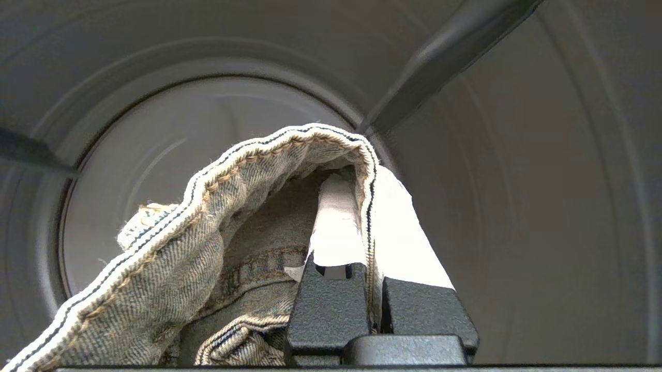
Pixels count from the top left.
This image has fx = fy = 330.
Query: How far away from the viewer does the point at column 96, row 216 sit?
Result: 24.6 inches
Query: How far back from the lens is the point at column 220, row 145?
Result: 25.6 inches
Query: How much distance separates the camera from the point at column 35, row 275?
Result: 22.1 inches
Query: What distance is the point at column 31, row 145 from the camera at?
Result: 20.8 inches
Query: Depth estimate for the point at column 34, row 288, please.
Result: 21.9 inches
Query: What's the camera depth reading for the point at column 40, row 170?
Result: 21.7 inches
